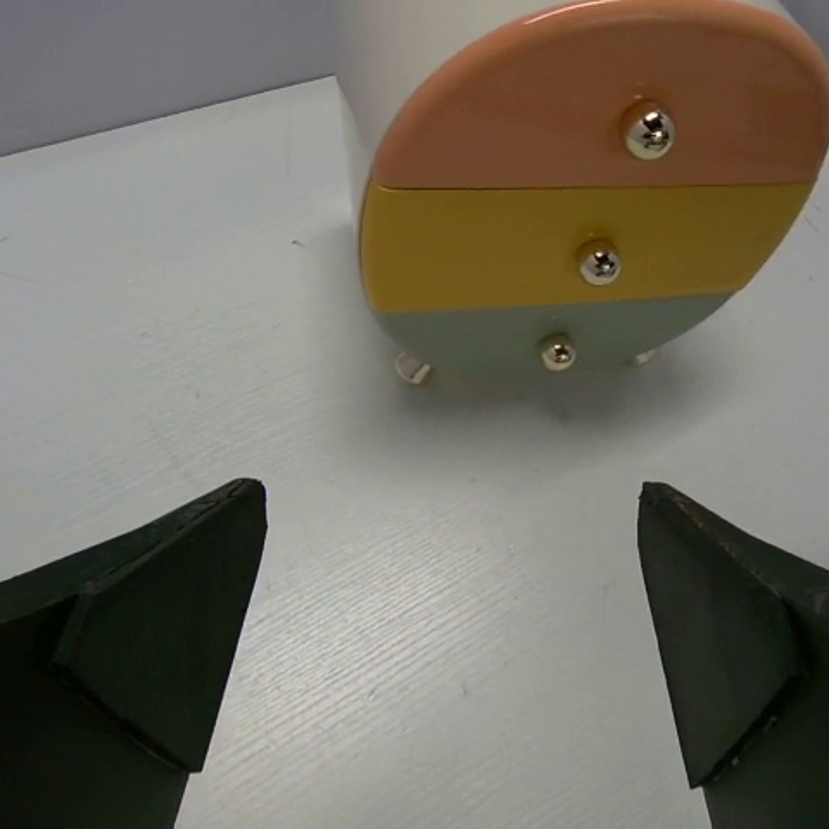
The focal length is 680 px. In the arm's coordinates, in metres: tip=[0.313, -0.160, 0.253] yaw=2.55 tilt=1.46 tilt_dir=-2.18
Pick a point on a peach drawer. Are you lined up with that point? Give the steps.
Peach drawer: pixel (624, 87)
Where the gripper would land, going straight down: (397, 701)
Error right in the image ≈ 0.062 m
Error up in the image ≈ 0.175 m
Image right, in the arm's axes = (cos(yaw), sin(yaw)) = (cos(2.55), sin(2.55)) = (-0.830, 0.558)
Image up, in the arm's axes = (-sin(yaw), cos(yaw)) = (-0.558, -0.830)
Move = error right · image right + error up · image up = 0.062 · (-0.830, 0.558) + 0.175 · (-0.558, -0.830) = (-0.149, -0.111) m
New position = tip + move = (0.313, -0.160) + (-0.149, -0.111) = (0.164, -0.271) m
Length of the move = √((-0.149)² + (-0.111)²) = 0.186 m
Lined up (within 0.02 m)? 0.186 ≥ 0.02, so no
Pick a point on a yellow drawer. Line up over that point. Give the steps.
Yellow drawer: pixel (693, 234)
Where the gripper would land, going straight down: (397, 701)
Error right in the image ≈ 0.121 m
Error up in the image ≈ 0.185 m
Image right, in the arm's axes = (cos(yaw), sin(yaw)) = (cos(2.55), sin(2.55)) = (-0.830, 0.558)
Image up, in the arm's axes = (-sin(yaw), cos(yaw)) = (-0.558, -0.830)
Move = error right · image right + error up · image up = 0.121 · (-0.830, 0.558) + 0.185 · (-0.558, -0.830) = (-0.204, -0.086) m
New position = tip + move = (0.313, -0.160) + (-0.204, -0.086) = (0.109, -0.246) m
Length of the move = √((-0.204)² + (-0.086)²) = 0.221 m
Lined up before moving (within 0.02 m)? 0.221 ≥ 0.02, so no
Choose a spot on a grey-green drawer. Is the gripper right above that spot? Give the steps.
Grey-green drawer: pixel (486, 330)
Where the gripper would land, going straight down: (397, 701)
Error right in the image ≈ 0.032 m
Error up in the image ≈ 0.176 m
Image right, in the arm's axes = (cos(yaw), sin(yaw)) = (cos(2.55), sin(2.55)) = (-0.830, 0.558)
Image up, in the arm's axes = (-sin(yaw), cos(yaw)) = (-0.558, -0.830)
Move = error right · image right + error up · image up = 0.032 · (-0.830, 0.558) + 0.176 · (-0.558, -0.830) = (-0.125, -0.128) m
New position = tip + move = (0.313, -0.160) + (-0.125, -0.128) = (0.188, -0.288) m
Length of the move = √((-0.125)² + (-0.128)²) = 0.179 m
Lined up (within 0.02 m)? 0.179 ≥ 0.02, so no
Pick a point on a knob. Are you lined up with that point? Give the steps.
Knob: pixel (600, 263)
Where the gripper would land, going straight down: (397, 701)
Error right in the image ≈ 0.078 m
Error up in the image ≈ 0.174 m
Image right, in the arm's axes = (cos(yaw), sin(yaw)) = (cos(2.55), sin(2.55)) = (-0.830, 0.558)
Image up, in the arm's axes = (-sin(yaw), cos(yaw)) = (-0.558, -0.830)
Move = error right · image right + error up · image up = 0.078 · (-0.830, 0.558) + 0.174 · (-0.558, -0.830) = (-0.162, -0.101) m
New position = tip + move = (0.313, -0.160) + (-0.162, -0.101) = (0.151, -0.261) m
Length of the move = √((-0.162)² + (-0.101)²) = 0.191 m
Lined up (within 0.02 m)? 0.191 ≥ 0.02, so no
